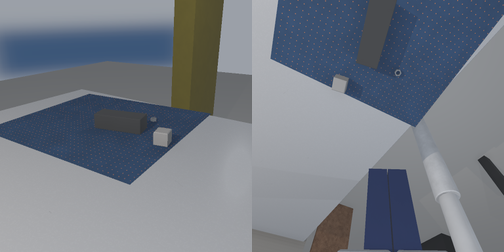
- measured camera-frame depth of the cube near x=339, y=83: 0.32 m
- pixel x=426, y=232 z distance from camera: 2.29 m
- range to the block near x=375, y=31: 0.27 m
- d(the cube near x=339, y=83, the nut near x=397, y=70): 0.13 m
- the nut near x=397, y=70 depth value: 0.33 m
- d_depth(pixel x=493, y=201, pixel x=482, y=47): 1.54 m
